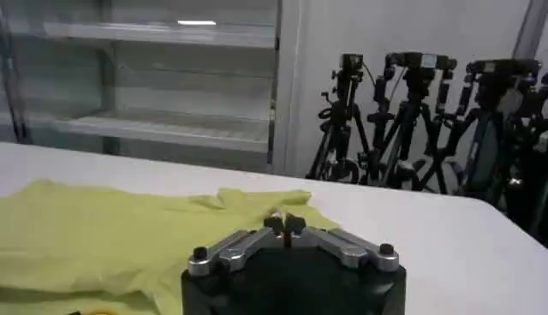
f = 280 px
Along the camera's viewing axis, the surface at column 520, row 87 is 908 millimeters out.
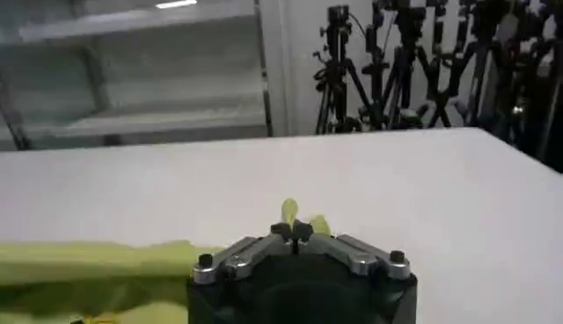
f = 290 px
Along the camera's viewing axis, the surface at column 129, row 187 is 454 millimeters out.
